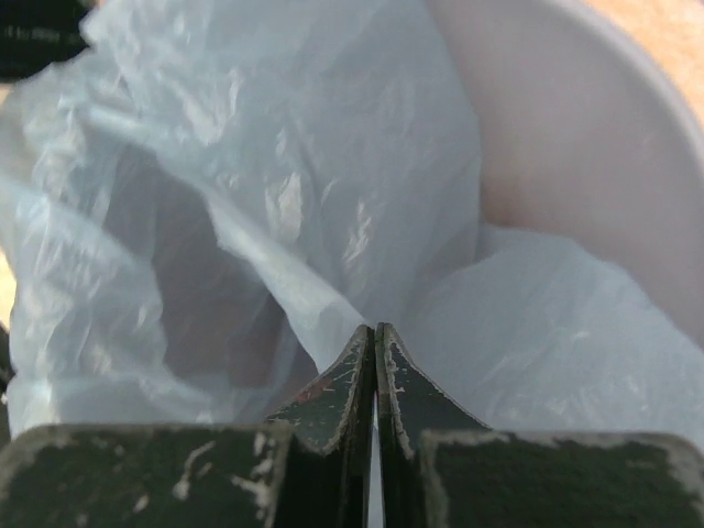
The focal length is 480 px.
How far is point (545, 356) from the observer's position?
0.198 m

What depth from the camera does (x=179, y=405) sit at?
17.5cm

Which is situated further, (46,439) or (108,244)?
(108,244)

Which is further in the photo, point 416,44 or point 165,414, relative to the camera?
point 416,44

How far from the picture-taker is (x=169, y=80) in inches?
7.11

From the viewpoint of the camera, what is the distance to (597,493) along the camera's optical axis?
0.030 meters

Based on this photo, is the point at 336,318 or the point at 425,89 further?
the point at 425,89

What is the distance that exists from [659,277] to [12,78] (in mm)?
291

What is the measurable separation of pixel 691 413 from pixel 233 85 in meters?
0.207

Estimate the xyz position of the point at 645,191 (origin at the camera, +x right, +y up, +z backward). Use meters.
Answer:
(0.131, 0.032, -0.203)

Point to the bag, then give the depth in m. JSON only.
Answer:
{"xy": [252, 132], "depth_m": 0.191}

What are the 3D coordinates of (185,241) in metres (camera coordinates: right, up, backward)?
(-0.066, 0.009, -0.196)

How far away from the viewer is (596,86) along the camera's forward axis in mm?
196

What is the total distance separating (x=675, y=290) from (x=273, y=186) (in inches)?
6.84

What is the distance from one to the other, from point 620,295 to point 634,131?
71 mm

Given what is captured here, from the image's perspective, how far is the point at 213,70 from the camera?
7.27 inches

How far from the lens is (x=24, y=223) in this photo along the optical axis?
0.161 metres

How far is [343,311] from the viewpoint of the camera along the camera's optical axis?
162mm
